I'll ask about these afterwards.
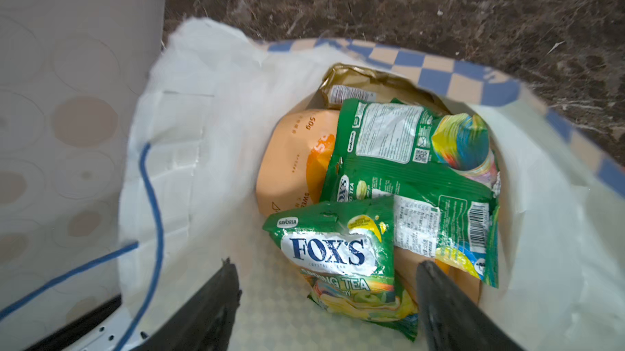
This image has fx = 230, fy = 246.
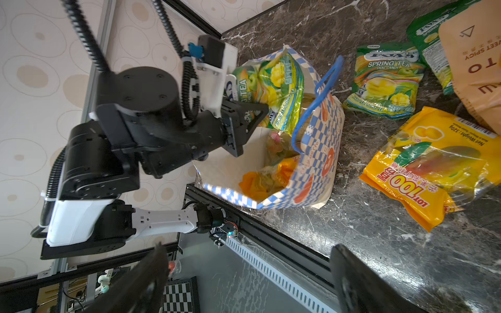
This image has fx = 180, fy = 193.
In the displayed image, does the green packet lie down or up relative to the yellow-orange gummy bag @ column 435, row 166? up
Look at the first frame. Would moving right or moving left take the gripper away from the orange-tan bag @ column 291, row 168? right
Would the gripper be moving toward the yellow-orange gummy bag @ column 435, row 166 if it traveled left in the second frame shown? no
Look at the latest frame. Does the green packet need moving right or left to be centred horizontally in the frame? left
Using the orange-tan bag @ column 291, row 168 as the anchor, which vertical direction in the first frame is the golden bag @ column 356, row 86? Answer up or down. up
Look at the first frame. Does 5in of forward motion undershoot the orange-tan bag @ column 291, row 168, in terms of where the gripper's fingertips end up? yes
